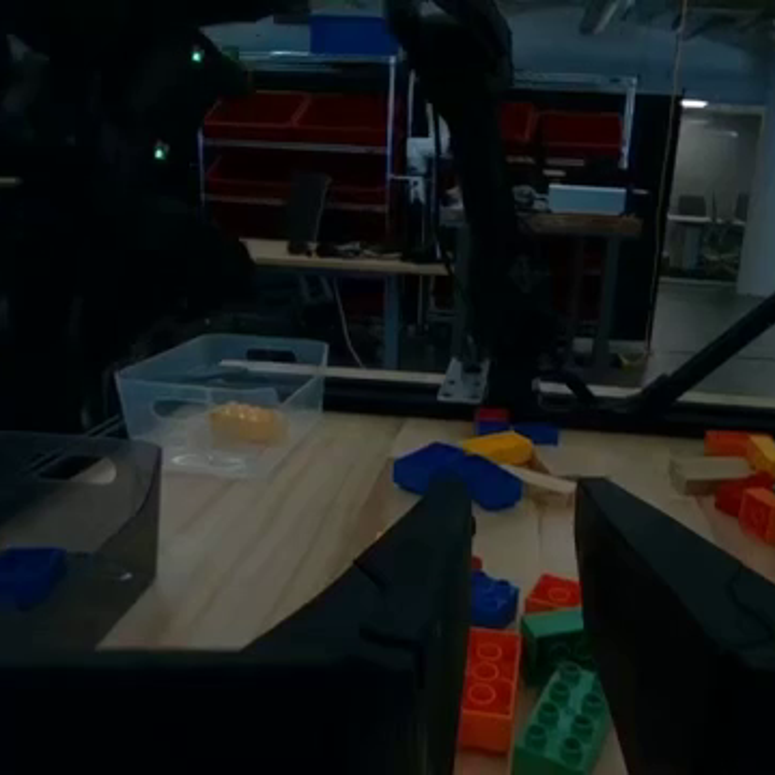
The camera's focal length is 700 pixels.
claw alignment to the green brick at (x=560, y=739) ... 30 mm right; 192 mm down
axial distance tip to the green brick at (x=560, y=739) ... 139 mm
